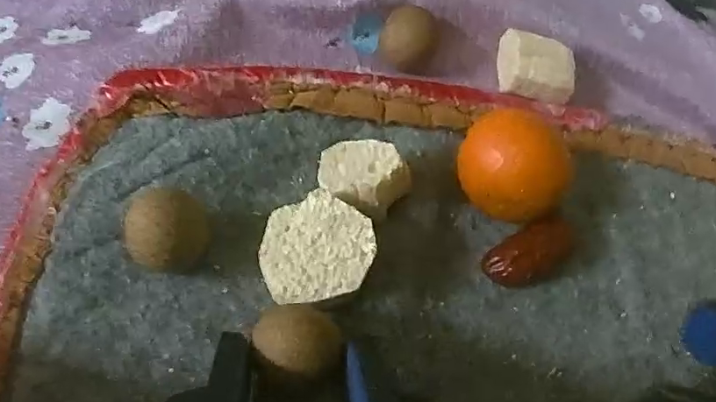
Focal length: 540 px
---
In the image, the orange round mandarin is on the right.
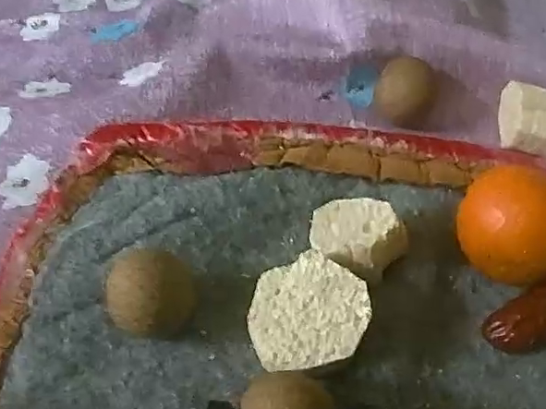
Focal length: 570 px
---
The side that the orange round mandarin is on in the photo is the right.
